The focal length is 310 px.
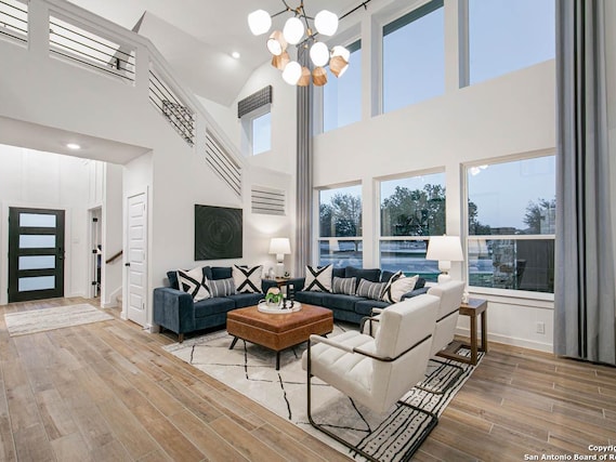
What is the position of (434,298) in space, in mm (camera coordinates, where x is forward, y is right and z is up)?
(2118, 861, -457)

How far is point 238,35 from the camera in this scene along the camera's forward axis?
6.19 metres

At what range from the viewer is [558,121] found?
11.1 ft

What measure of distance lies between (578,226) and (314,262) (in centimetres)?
401

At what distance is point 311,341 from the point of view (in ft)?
7.13

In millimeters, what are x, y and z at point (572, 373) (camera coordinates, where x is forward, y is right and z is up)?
(2997, 2526, -1368)

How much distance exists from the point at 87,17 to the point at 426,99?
4.60 meters

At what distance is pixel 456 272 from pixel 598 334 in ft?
4.90

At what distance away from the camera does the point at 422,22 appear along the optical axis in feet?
16.1

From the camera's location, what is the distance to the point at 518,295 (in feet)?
12.4

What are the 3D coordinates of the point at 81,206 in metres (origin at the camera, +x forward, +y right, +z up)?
(7.03, -5.22, 0.57)

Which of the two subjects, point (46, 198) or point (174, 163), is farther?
point (46, 198)

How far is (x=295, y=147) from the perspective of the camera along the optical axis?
6352 millimetres

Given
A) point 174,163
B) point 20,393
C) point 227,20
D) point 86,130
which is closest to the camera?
point 20,393

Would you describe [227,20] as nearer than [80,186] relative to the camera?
Yes

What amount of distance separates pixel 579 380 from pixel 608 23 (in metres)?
3.59

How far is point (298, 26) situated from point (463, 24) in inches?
118

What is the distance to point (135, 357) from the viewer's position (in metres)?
3.37

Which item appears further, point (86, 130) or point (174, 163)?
point (174, 163)

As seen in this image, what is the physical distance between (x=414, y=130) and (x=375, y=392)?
3.96 metres

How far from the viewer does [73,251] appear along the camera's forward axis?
698 centimetres

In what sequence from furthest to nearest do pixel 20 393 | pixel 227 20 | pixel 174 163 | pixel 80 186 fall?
pixel 80 186 → pixel 227 20 → pixel 174 163 → pixel 20 393

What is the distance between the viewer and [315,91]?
622cm
